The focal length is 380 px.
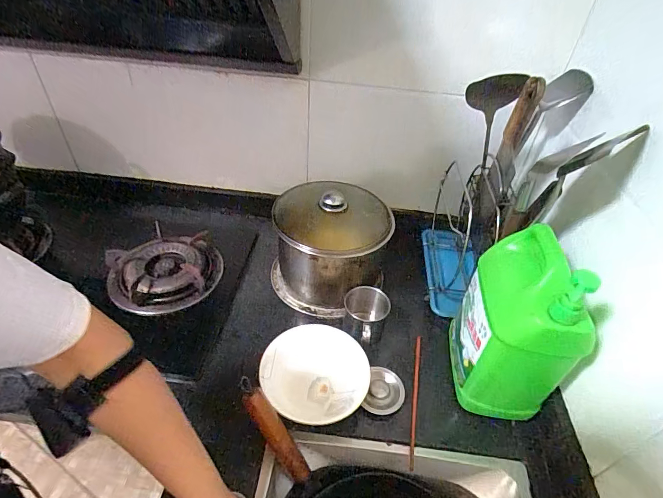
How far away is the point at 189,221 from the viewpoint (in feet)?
3.137

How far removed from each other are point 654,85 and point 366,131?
57.8cm

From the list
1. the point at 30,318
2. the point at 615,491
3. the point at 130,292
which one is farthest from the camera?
the point at 130,292

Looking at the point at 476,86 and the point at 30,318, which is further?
the point at 476,86

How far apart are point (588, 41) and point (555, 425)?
657 mm

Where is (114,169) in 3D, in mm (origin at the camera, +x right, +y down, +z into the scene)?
(-528, -193, 933)

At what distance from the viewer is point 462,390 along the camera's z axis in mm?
622

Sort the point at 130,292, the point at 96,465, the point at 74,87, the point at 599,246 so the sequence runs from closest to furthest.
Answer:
the point at 599,246, the point at 130,292, the point at 74,87, the point at 96,465

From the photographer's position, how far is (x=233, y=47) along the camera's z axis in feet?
2.171

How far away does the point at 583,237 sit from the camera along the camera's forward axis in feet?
1.937

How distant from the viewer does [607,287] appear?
0.577 metres

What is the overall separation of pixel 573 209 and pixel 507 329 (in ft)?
0.969

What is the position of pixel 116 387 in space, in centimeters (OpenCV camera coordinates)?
(-20.9, 13.4, 37.4)

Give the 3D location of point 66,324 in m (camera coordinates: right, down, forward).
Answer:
(-0.241, 0.068, 0.349)

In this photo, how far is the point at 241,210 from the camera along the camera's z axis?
3.165ft

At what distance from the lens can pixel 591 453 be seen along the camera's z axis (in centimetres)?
52.6

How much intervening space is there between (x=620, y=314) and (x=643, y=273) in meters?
0.070

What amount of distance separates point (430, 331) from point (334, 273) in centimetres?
23.7

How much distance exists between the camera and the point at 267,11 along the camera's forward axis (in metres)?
0.565

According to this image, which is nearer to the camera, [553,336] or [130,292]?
[553,336]

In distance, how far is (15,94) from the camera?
0.824 m

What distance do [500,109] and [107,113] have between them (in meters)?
0.837

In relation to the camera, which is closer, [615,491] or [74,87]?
[615,491]
